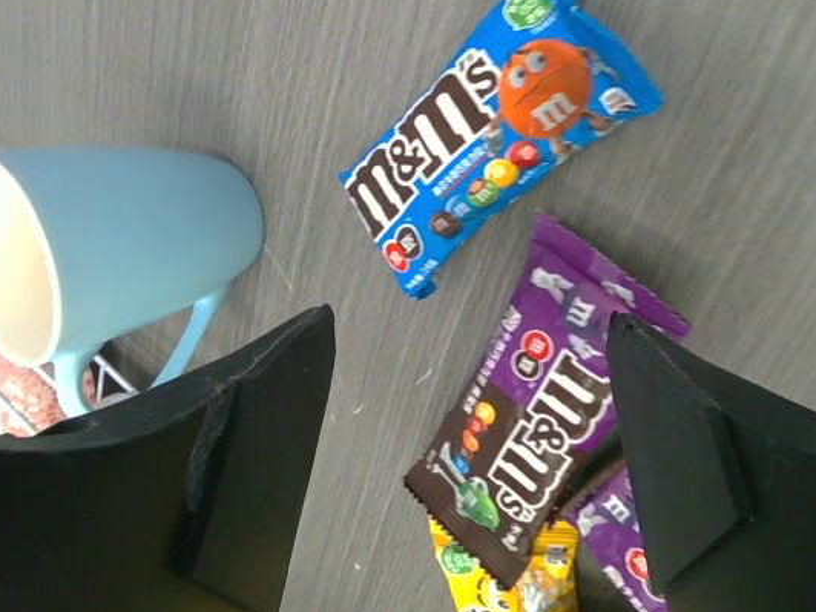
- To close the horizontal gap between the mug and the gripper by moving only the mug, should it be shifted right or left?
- Right
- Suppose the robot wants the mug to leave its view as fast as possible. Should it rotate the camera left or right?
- Right
